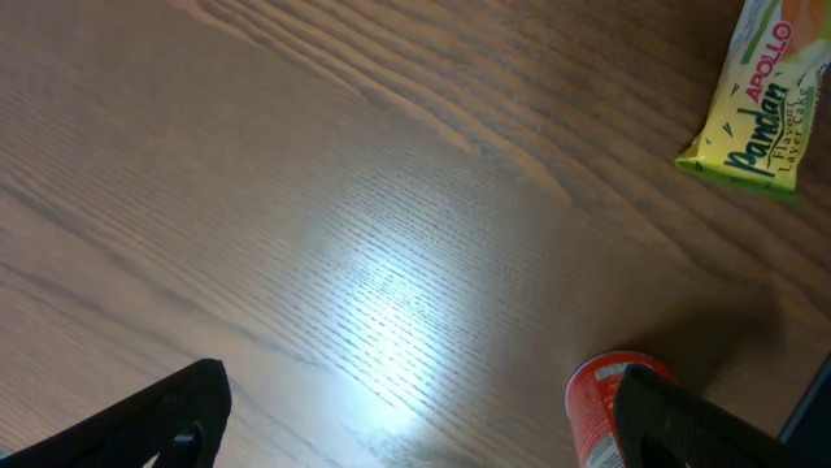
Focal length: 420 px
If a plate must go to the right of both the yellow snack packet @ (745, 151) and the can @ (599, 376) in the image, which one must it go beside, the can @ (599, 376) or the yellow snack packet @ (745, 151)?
the yellow snack packet
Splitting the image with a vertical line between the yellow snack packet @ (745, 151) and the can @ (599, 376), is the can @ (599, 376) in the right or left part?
left
